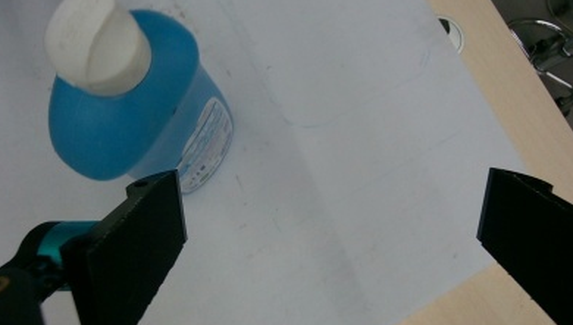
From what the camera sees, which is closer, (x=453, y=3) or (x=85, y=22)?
(x=85, y=22)

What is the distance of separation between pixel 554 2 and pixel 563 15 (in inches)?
2.22

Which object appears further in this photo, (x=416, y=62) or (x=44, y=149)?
(x=416, y=62)

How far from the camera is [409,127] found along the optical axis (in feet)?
1.038

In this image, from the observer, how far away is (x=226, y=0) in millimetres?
325

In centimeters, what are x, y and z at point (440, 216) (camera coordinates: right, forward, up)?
(14.9, 30.5, -5.3)

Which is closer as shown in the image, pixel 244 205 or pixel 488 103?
pixel 244 205

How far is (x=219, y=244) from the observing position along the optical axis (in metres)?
0.288

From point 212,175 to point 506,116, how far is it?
1.017 ft

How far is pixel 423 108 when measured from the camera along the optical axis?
321mm

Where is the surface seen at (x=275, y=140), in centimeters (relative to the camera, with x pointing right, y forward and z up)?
(-1.0, 30.6, 2.1)

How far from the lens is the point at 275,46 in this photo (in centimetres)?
32.1

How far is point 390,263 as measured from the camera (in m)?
0.295

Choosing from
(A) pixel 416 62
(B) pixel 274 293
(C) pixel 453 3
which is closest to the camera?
(B) pixel 274 293

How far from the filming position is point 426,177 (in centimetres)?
31.0

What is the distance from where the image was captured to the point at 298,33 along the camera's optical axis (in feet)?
1.064

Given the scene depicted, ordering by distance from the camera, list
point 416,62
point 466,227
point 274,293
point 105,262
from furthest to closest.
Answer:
point 416,62
point 466,227
point 274,293
point 105,262

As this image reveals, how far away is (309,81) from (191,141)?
0.157 meters

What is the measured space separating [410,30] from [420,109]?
0.087 m

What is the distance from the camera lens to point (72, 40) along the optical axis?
0.107 metres

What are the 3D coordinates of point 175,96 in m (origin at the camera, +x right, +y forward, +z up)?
(-0.049, 0.142, 0.029)

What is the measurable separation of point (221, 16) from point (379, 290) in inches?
12.03

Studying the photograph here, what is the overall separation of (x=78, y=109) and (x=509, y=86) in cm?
39.4
